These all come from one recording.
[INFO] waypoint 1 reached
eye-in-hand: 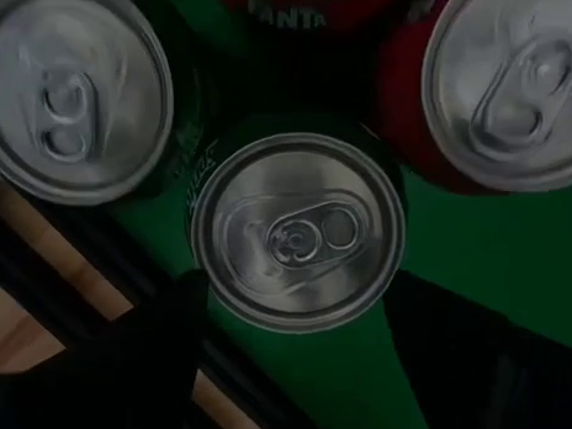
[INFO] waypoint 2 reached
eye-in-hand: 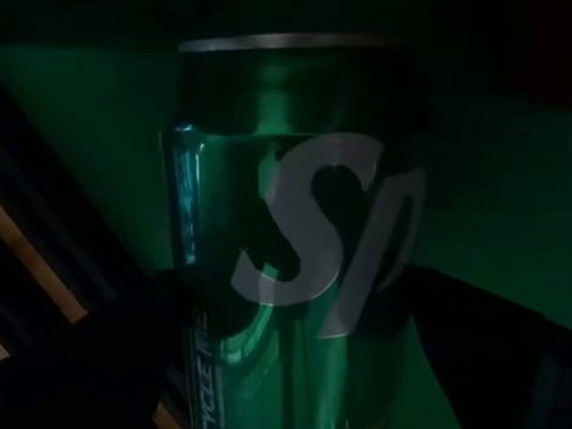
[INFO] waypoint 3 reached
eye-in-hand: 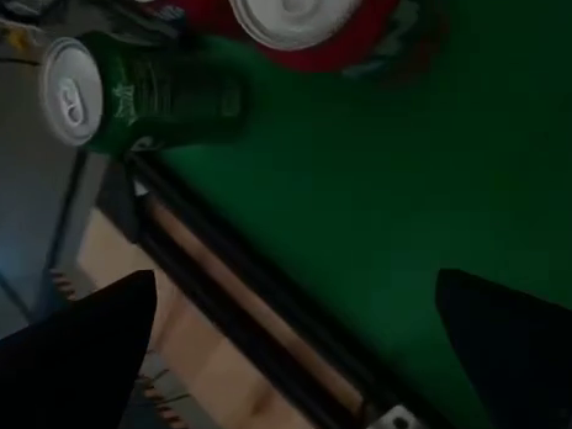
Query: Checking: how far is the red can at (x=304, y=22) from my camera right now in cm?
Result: 13.4 cm
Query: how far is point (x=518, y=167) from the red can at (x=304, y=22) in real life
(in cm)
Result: 15.3 cm
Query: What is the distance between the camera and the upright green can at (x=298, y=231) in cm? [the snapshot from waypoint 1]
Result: 10.6 cm
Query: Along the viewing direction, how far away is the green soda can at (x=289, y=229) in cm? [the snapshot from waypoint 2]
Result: 8.3 cm
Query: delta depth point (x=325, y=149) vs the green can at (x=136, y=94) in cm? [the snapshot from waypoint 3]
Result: 7.2 cm
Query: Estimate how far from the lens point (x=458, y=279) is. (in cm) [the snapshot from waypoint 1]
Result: 24.5 cm
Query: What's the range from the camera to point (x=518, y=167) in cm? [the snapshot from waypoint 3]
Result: 22.3 cm
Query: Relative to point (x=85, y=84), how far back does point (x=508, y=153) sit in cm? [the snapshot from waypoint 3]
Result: 3.3 cm
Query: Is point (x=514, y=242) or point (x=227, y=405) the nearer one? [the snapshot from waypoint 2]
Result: point (x=227, y=405)
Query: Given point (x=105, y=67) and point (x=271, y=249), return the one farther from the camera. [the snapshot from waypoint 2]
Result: point (x=105, y=67)
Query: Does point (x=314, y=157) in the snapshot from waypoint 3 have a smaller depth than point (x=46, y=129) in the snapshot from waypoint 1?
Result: no
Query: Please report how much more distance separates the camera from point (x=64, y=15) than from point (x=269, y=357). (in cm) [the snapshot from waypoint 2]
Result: 3.7 cm
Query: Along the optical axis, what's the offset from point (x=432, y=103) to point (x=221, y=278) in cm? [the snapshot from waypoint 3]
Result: 9.8 cm
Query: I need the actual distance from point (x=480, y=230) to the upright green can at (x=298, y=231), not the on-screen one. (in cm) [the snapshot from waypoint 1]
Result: 16.9 cm
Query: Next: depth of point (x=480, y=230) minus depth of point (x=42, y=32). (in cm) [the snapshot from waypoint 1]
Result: 14.6 cm
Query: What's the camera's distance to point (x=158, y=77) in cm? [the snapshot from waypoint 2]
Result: 13.1 cm
